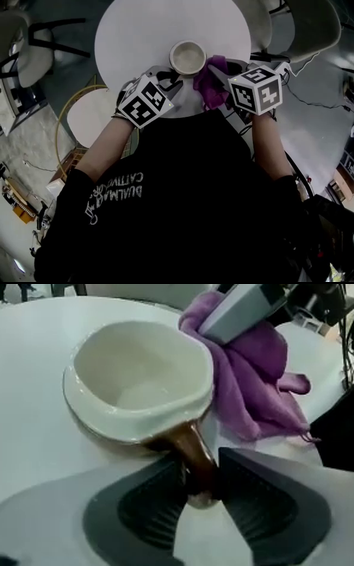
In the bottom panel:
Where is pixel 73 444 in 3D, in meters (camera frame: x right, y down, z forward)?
(-0.081, 0.019, 0.140)

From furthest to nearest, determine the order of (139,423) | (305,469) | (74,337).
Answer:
(74,337)
(139,423)
(305,469)

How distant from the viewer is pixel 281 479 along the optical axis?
0.243ft

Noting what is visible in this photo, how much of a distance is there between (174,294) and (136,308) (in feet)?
1.31

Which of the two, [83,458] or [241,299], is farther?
[83,458]

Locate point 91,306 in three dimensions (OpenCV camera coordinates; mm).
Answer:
(-142, -173, 228)

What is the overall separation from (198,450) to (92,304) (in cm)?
27.9

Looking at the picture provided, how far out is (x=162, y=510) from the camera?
9.7cm

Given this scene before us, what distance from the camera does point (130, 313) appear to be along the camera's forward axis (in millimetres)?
242

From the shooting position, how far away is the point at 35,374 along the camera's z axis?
0.16 meters

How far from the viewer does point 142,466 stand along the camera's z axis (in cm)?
9.4

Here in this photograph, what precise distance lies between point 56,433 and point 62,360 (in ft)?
0.28

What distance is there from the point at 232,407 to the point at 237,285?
9.3 cm

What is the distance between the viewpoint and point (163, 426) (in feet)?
0.35

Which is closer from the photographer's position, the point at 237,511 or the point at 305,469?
the point at 305,469

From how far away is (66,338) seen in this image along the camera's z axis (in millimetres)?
190

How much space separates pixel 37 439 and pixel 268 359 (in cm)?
20.0

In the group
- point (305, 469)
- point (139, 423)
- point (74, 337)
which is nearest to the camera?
point (305, 469)

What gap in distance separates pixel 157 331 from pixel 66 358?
0.389 feet

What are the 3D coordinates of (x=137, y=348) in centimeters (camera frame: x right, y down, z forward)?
(-3.3, -6.0, 13.6)

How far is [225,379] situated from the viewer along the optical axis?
0.13 metres

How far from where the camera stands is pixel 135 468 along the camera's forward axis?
0.303 ft

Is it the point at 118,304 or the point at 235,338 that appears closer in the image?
the point at 235,338
